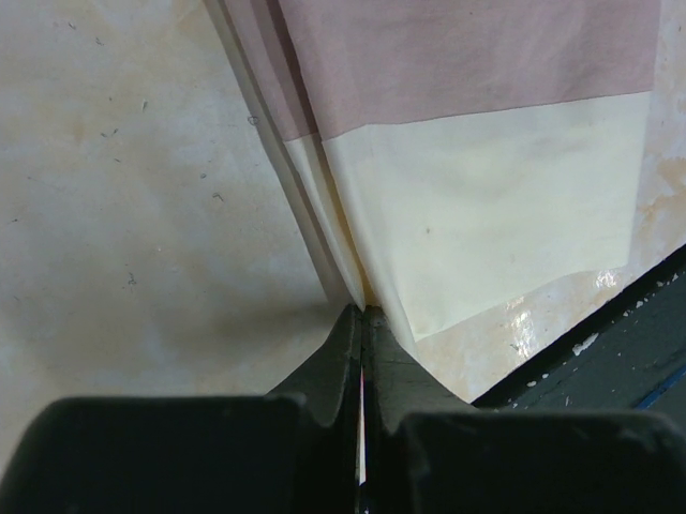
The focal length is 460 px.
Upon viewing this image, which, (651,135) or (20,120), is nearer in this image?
(20,120)

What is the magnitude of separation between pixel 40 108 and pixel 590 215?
0.194 metres

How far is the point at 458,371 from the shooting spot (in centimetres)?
18.1

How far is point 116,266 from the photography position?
0.120 metres

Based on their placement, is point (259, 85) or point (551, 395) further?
point (551, 395)

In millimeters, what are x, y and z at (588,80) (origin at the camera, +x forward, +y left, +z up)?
(171, -94, 67)

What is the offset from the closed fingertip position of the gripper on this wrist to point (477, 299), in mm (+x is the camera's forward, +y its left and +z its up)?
(27, -45, 3)

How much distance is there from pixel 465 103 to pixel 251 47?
2.78 inches

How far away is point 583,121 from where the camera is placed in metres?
0.176

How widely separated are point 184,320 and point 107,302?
0.066ft

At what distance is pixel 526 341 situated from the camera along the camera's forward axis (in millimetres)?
195

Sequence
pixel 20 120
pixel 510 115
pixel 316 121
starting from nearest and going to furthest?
pixel 20 120
pixel 316 121
pixel 510 115

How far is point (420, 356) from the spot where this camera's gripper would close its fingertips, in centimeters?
3.6

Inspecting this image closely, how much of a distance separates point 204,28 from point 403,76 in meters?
0.057

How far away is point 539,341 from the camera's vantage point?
0.653ft

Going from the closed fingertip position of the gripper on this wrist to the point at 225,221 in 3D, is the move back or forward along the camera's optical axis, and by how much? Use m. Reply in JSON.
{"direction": "back", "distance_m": 0.020}

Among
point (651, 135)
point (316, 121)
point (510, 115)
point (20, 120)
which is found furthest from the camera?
point (651, 135)

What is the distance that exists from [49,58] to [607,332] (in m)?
0.238

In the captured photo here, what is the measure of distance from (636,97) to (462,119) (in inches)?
3.62

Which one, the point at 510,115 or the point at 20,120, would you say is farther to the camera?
the point at 510,115

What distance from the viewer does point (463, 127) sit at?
0.497 ft

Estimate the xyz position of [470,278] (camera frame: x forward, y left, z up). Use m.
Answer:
(0.171, -0.047, -0.008)

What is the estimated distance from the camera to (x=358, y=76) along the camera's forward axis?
0.431 feet

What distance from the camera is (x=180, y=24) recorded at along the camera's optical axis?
11.3 centimetres

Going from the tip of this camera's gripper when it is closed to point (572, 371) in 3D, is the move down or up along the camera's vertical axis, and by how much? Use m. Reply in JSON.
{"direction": "down", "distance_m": 0.034}

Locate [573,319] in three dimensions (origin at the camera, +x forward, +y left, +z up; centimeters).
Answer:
(20.7, -10.6, -2.9)

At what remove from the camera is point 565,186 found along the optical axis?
0.593ft
